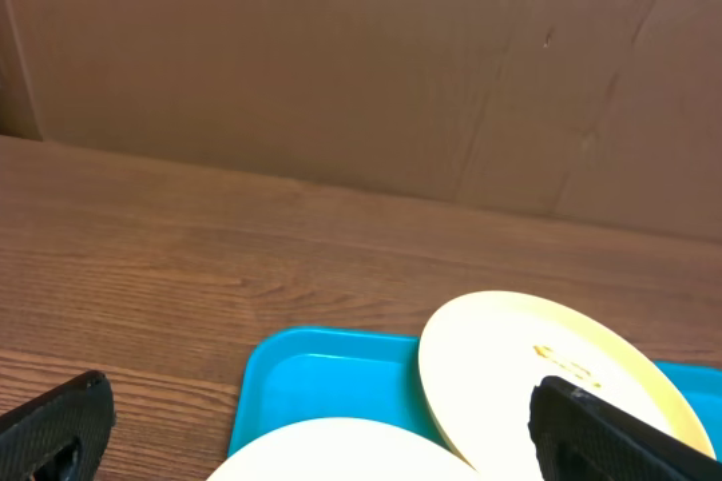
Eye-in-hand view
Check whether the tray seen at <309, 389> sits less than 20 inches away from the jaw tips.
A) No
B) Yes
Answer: B) Yes
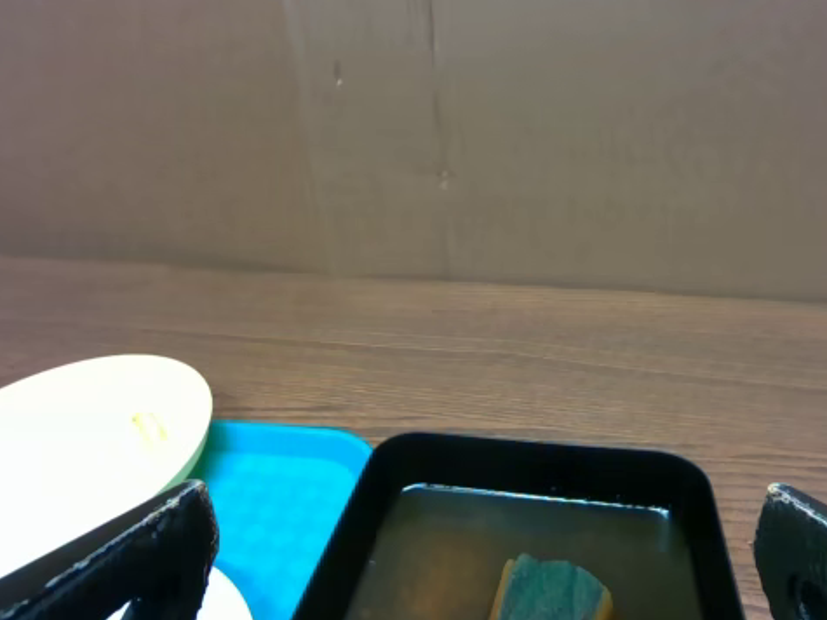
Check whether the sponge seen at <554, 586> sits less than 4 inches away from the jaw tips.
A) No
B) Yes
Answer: A) No
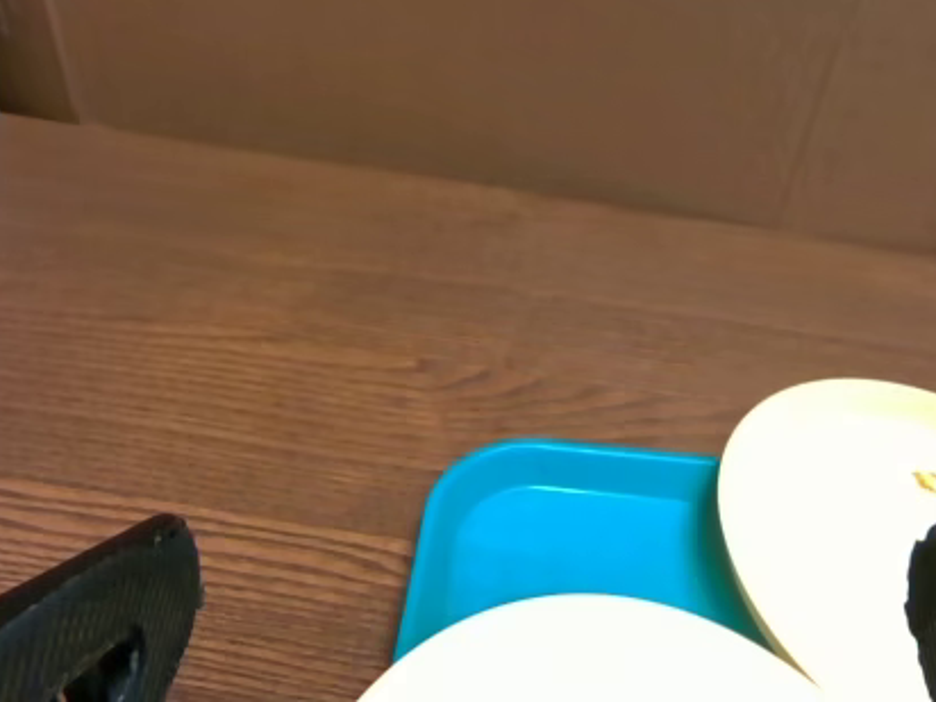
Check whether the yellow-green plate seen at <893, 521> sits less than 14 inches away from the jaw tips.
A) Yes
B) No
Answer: A) Yes
